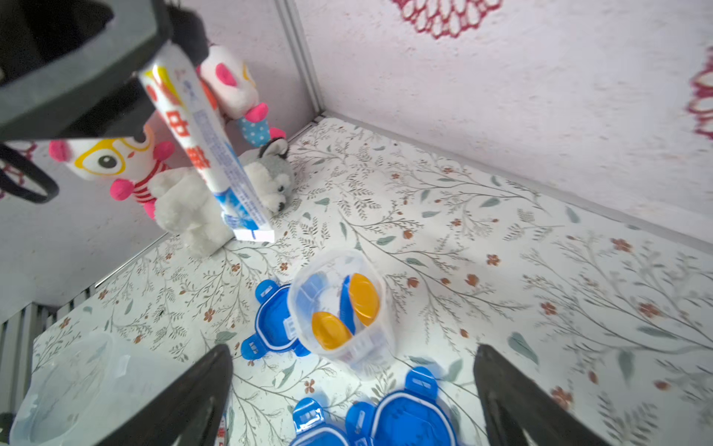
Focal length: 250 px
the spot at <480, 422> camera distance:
23.8 cm
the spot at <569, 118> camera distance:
33.5 cm
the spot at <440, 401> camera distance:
25.4 cm
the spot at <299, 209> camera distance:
47.6 cm
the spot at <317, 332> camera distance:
20.0 cm
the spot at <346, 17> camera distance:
48.8 cm
